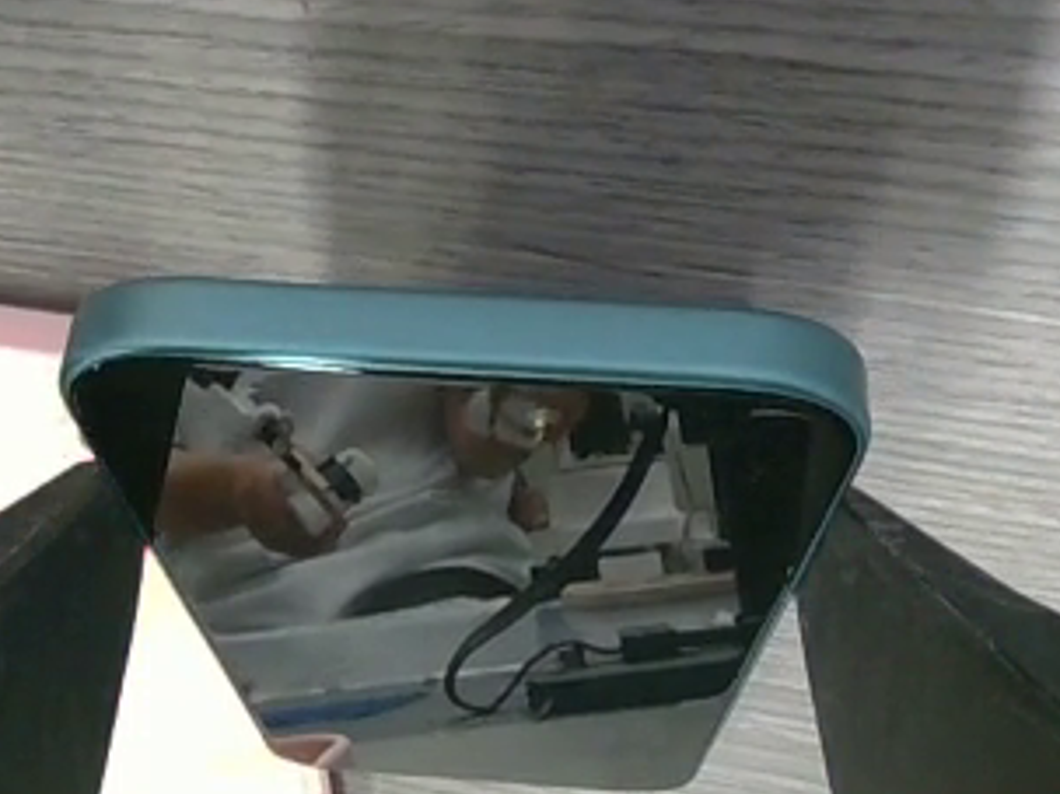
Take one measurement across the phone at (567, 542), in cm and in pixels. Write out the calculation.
Actual span ≈ 7.0 cm
Edge pixels: (140, 519), (811, 556)
Span in the image = sqrt((811 - 140)^2 + (556 - 519)^2) = 672 px
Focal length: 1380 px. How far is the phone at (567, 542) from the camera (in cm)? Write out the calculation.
Distance from the camera = focal length * actual span / span in the image = 1380 * 7.0 / 672 = 14.4 cm
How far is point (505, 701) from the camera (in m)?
0.18
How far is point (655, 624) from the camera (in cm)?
15.7
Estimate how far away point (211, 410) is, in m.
0.13
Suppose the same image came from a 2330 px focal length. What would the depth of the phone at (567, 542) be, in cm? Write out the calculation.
Distance from the camera = focal length * actual span / span in the image = 2330 * 7.0 / 672 = 24.3 cm
